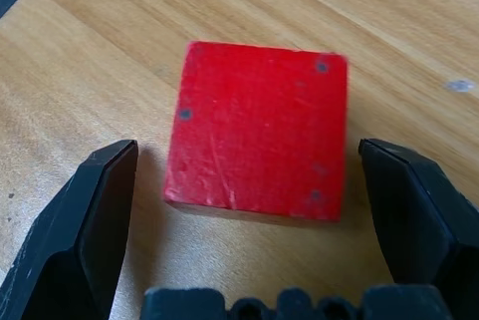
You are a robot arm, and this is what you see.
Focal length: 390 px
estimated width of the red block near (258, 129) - 4.5 cm
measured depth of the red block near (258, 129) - 10.2 cm
